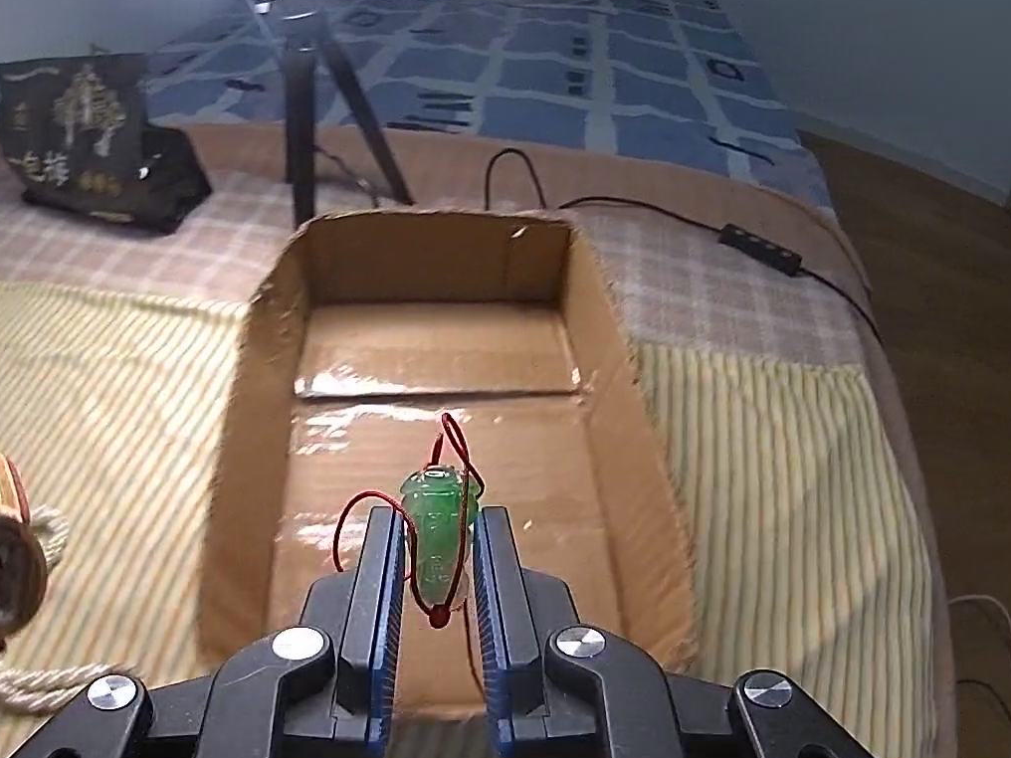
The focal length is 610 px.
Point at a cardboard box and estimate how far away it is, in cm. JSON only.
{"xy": [392, 319], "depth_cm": 36.8}
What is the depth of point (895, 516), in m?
0.263
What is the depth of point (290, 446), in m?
0.307
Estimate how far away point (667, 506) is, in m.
0.223
